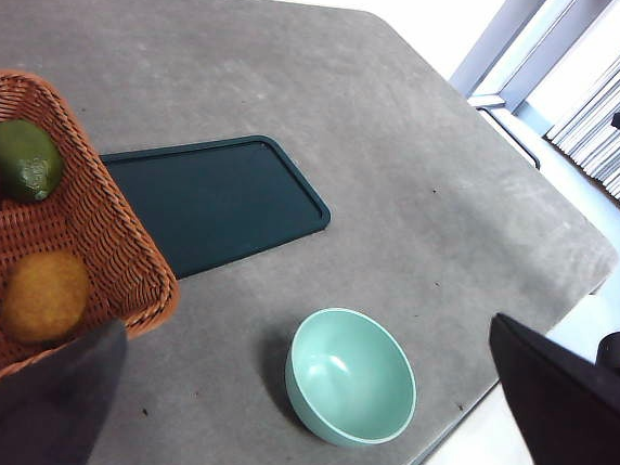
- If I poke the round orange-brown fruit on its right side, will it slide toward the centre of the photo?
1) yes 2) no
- 2)
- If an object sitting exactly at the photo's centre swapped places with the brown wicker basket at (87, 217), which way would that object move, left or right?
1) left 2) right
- 1)
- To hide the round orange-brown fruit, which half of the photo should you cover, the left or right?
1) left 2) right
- 1)
